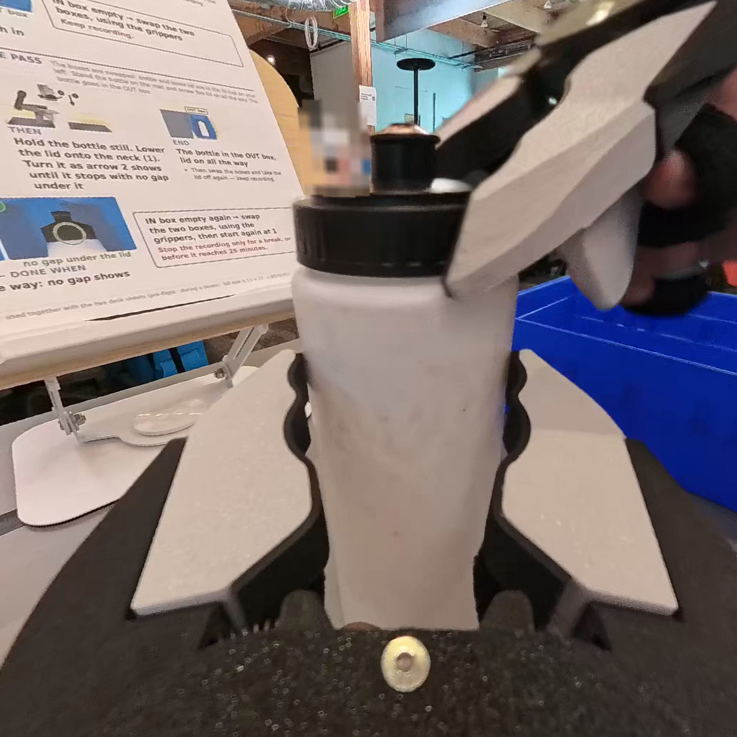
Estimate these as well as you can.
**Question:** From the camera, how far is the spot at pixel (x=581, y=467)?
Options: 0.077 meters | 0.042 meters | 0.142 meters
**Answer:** 0.077 meters

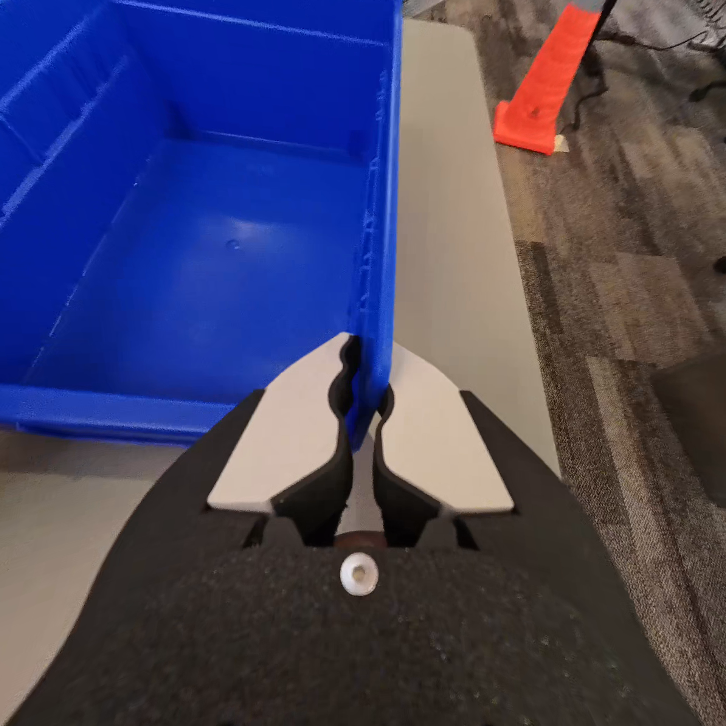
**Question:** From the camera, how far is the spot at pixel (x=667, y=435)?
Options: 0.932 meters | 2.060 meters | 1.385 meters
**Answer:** 0.932 meters

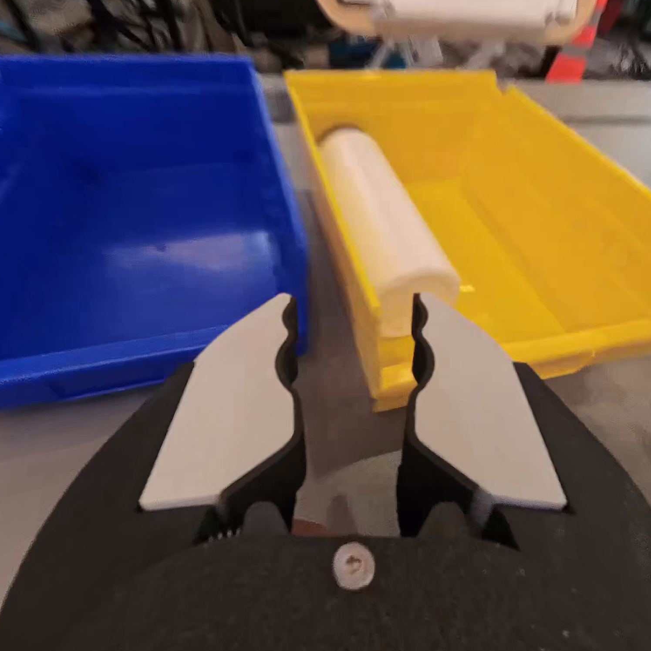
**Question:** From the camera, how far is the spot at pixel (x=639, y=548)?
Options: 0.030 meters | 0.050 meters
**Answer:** 0.050 meters

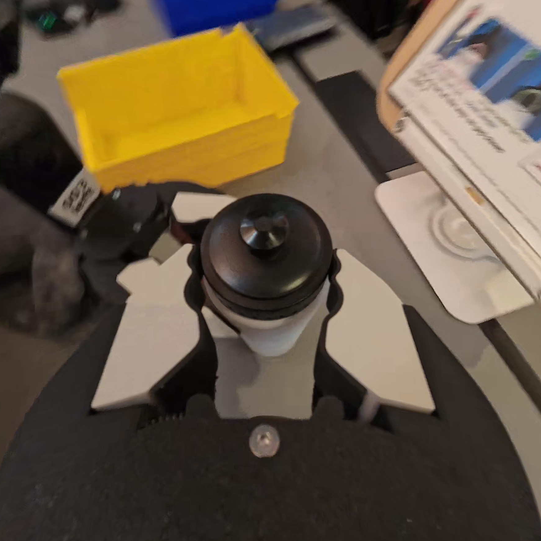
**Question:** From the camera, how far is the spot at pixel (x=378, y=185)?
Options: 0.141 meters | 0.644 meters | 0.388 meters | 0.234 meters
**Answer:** 0.388 meters

